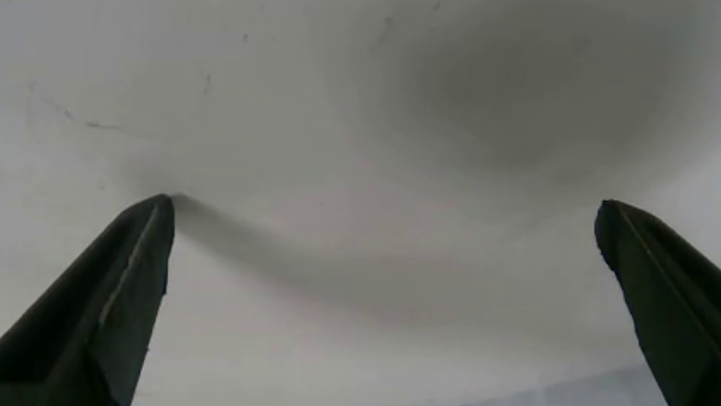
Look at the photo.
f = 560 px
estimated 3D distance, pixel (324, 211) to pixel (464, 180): 4.0 centimetres.
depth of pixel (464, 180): 15.7 centimetres.
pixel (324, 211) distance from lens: 16.0 centimetres.
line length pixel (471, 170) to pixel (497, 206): 2.7 centimetres.
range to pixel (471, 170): 15.2 centimetres.
